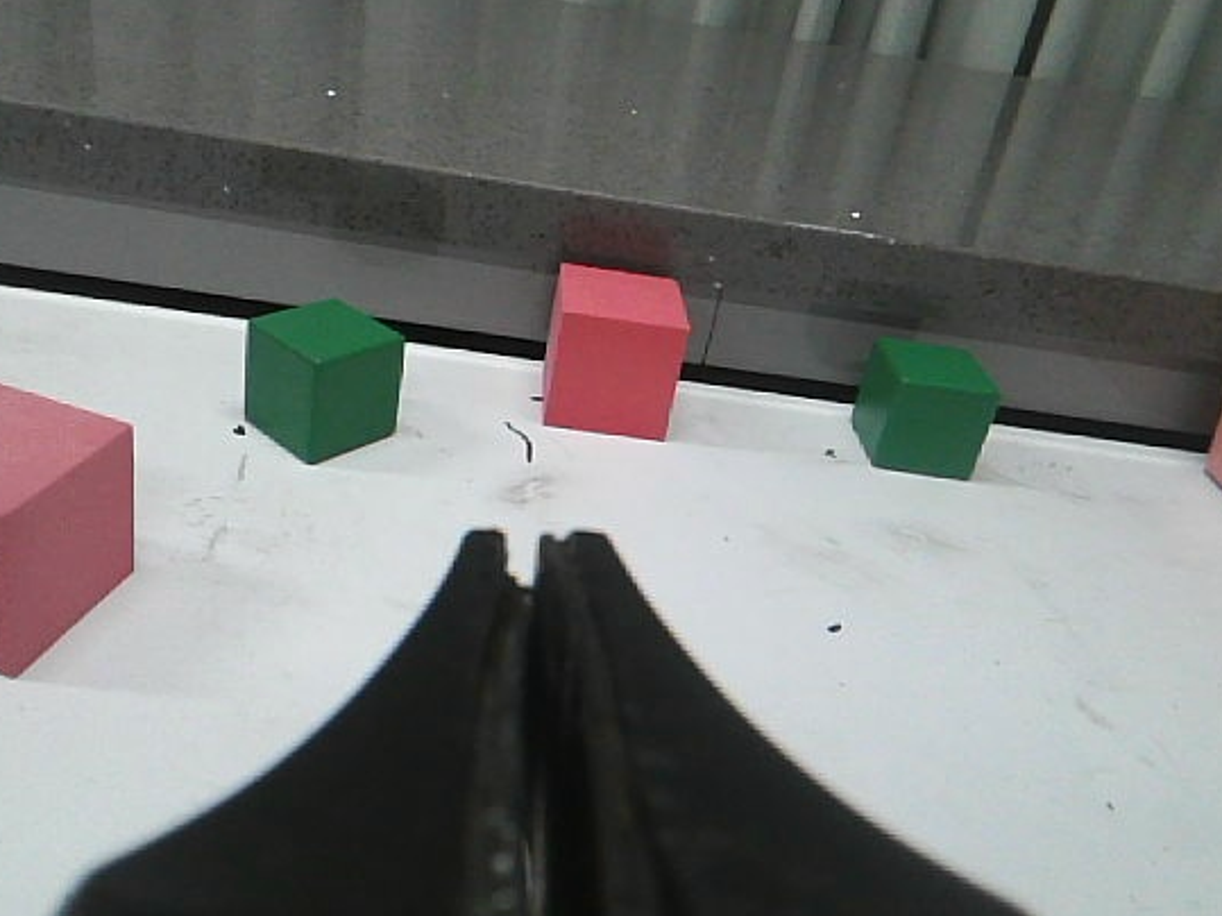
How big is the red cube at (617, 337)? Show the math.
Actual size ≈ 7.8 cm
Endpoints: (604, 430), (627, 273)
Apparent size = √((627 - 604)² + (430 - 273)²) = 159 px
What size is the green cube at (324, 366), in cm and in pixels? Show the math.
Actual size ≈ 6.9 cm
Endpoints: (324, 302), (324, 459)
Apparent size = 459 - 302 = 157 px
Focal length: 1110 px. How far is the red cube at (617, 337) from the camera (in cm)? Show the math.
Depth = focal length · actual size / apparent size = 1110 · 7.8 / 159 = 54.5 cm
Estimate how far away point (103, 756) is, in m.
0.312
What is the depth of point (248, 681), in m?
0.346
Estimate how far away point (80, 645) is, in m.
0.349
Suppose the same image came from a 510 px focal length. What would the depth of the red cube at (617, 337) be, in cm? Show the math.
Depth = focal length · actual size / apparent size = 510 · 7.8 / 159 = 25.0 cm
